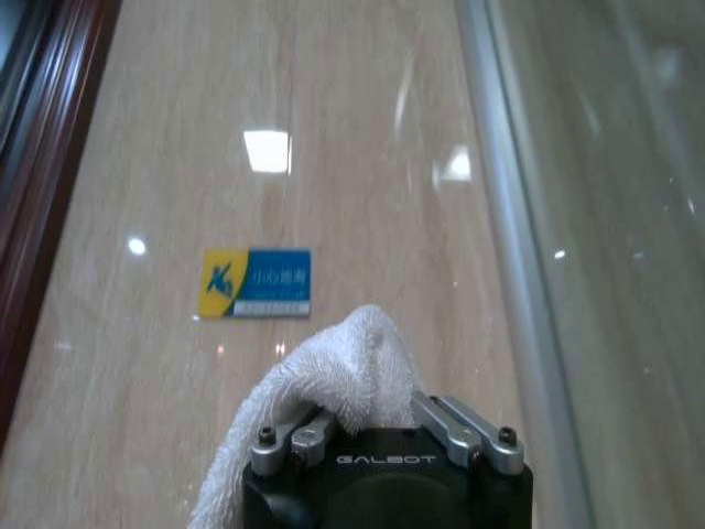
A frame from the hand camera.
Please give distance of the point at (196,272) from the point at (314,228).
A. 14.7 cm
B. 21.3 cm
A. 14.7 cm
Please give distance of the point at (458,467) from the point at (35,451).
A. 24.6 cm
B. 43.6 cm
B. 43.6 cm
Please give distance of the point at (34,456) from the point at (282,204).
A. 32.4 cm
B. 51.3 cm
A. 32.4 cm
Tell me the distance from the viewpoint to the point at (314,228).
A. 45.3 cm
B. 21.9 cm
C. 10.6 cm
A. 45.3 cm
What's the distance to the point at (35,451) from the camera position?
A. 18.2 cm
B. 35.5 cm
B. 35.5 cm
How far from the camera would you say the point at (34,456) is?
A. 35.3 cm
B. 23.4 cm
A. 35.3 cm
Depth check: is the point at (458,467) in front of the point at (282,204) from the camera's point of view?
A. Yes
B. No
A. Yes
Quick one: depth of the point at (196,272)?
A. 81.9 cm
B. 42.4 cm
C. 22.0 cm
B. 42.4 cm
